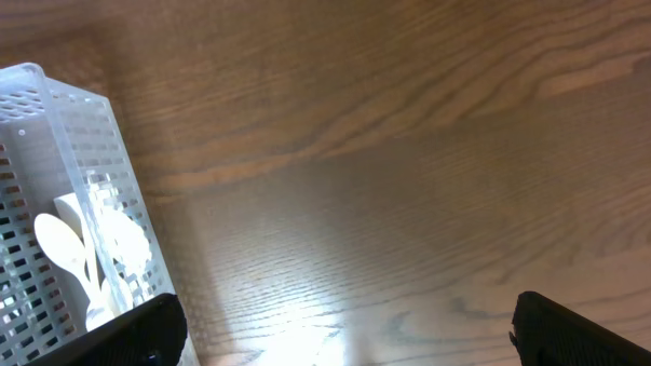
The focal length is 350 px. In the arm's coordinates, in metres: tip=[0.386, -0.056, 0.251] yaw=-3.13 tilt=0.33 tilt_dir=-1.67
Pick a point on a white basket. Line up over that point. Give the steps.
White basket: pixel (63, 152)
Going straight down, the gripper lands at: (333, 202)
Offset right in the picture: about -0.200 m
Offset up in the picture: about 0.048 m
Picture right, in the arm's axes = (cos(yaw), sin(yaw)) = (cos(-3.13), sin(-3.13)) = (-1.000, -0.012)
Picture up, in the arm's axes = (-sin(yaw), cos(yaw)) = (0.012, -1.000)
Move = offset right * picture right + offset up * picture up = -0.200 * (-1.000, -0.012) + 0.048 * (0.012, -1.000) = (0.201, -0.046) m
Goal = tip + move = (0.386, -0.056) + (0.201, -0.046) = (0.587, -0.102) m
Length of the move = sqrt(0.201^2 + (-0.046)^2) = 0.206 m
Lined up to begin with (within 0.02 m)? 0.206 >= 0.02, so no
